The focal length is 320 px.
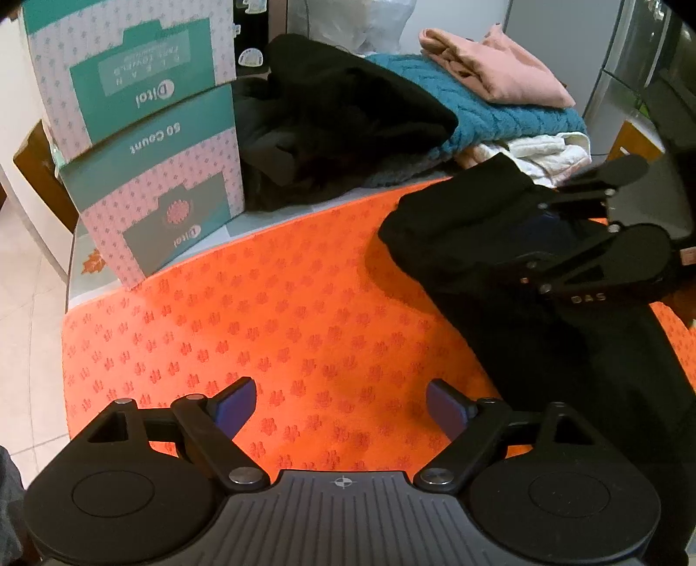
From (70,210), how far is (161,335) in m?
0.339

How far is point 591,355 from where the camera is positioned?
0.250 m

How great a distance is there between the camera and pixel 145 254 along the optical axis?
0.857 ft

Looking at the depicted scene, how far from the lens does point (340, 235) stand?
0.327m

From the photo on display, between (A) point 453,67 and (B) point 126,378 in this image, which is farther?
(A) point 453,67

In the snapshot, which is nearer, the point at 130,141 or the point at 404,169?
the point at 130,141

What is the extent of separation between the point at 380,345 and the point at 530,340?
0.136 meters

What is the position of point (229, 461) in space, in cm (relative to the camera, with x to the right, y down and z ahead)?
(-2.6, 3.6, 6.3)

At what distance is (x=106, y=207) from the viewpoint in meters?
0.200

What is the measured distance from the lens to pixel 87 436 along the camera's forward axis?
6.0cm

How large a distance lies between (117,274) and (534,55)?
1.539 meters

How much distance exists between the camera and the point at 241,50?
49.7cm

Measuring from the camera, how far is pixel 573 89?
2.684 ft

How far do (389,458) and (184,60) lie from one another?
0.328 meters

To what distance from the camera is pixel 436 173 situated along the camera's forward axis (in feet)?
1.359

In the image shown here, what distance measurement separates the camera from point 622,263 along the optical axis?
0.399 feet

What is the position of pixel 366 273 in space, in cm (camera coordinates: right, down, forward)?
(2.1, -2.5, 30.0)

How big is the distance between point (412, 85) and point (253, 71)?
1.463 feet

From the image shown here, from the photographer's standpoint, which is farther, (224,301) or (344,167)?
(344,167)

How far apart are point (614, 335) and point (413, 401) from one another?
0.250 meters

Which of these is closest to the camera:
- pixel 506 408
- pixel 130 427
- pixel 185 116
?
pixel 130 427

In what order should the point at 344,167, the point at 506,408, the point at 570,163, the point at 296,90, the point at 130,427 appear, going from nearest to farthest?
the point at 130,427 < the point at 506,408 < the point at 296,90 < the point at 344,167 < the point at 570,163

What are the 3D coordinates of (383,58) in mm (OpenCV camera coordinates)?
(63, -379, 407)
